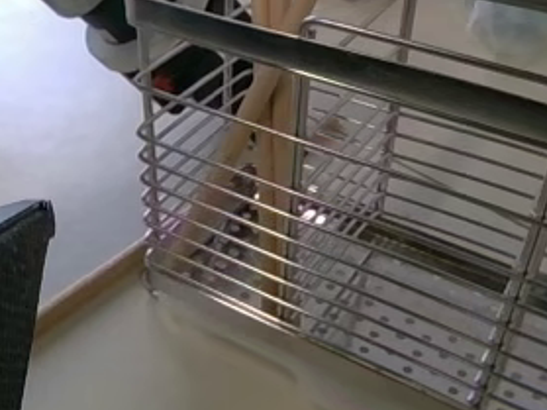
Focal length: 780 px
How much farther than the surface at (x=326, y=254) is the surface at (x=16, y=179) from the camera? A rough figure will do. Roughly 0.11 meters.
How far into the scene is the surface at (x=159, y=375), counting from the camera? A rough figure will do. Roughly 0.30 meters.
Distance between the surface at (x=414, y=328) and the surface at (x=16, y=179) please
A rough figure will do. Roughly 0.21 meters.
